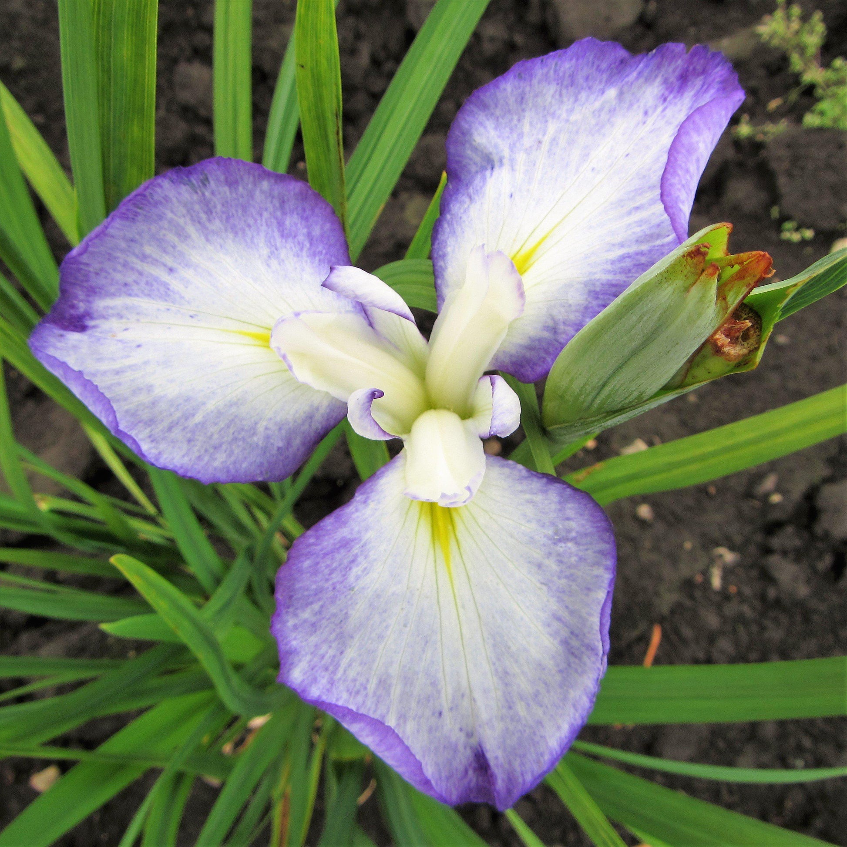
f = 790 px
The width across the japanese iris flower at <333, 341> works out to 130 mm.
When the narrow strap-shaped leaf at <198, 639> and the green bud sheath at <655, 334> are compared by camera distance, the farther is the narrow strap-shaped leaf.
